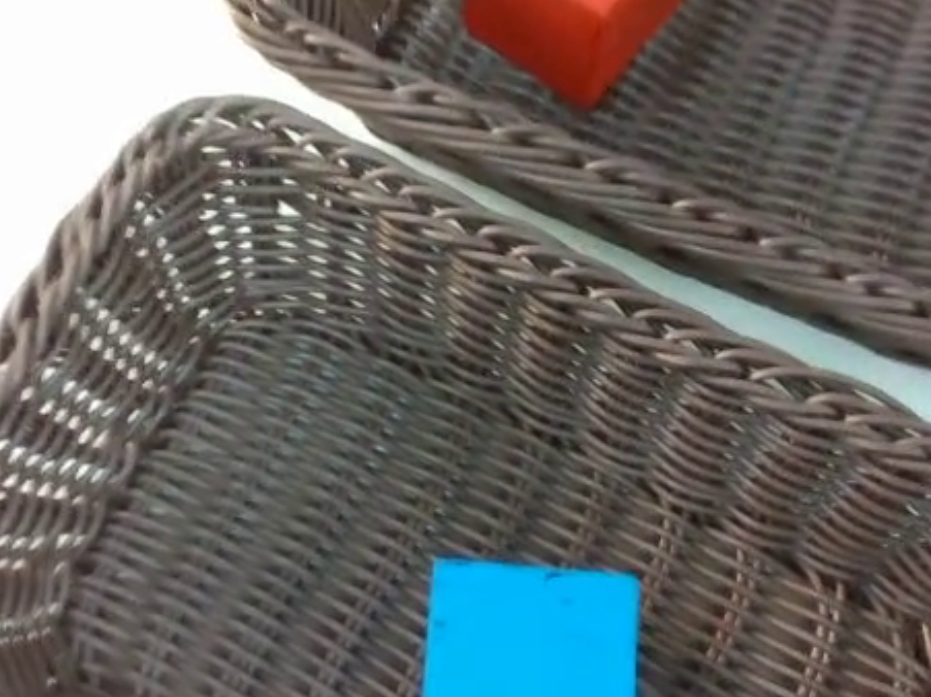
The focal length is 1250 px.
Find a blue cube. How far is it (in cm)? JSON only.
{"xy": [529, 679], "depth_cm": 29.8}
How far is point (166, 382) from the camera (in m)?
0.370
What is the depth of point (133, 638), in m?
0.354
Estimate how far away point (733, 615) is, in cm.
35.1
